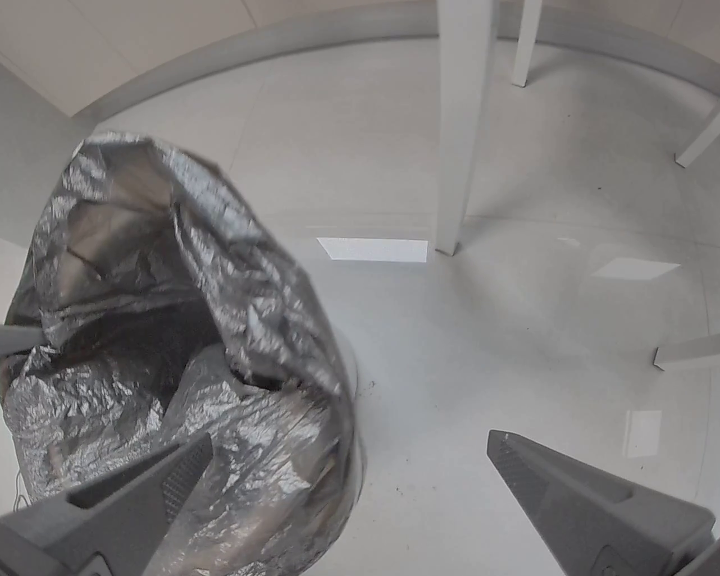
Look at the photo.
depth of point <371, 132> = 0.45 m
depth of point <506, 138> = 0.40 m
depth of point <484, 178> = 0.39 m
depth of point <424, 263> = 0.37 m
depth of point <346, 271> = 0.39 m
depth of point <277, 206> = 0.44 m
